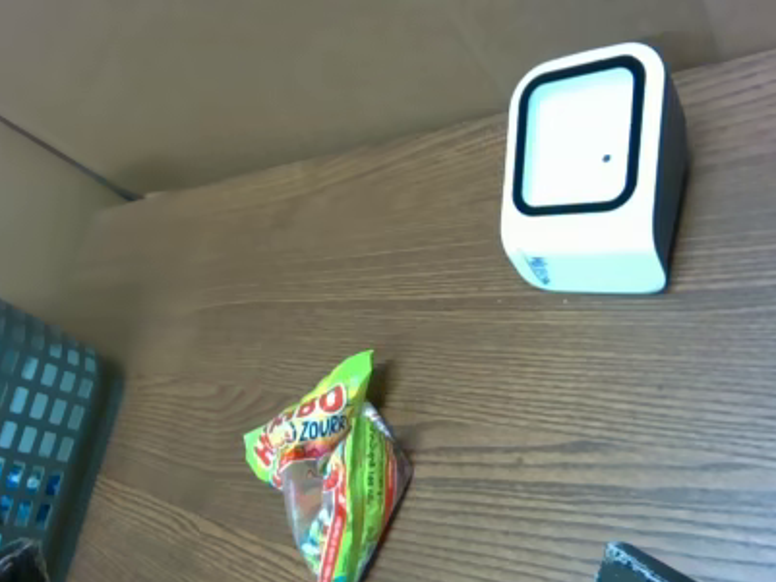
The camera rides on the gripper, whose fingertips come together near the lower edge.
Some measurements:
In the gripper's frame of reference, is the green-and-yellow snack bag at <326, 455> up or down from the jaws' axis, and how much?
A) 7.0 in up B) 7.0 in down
B) 7.0 in down
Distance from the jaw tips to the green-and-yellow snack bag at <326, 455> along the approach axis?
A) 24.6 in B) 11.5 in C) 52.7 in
B) 11.5 in
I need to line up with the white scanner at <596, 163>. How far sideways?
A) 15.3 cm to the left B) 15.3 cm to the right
B) 15.3 cm to the right
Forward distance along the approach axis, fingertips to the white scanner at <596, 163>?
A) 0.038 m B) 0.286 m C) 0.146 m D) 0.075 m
B) 0.286 m
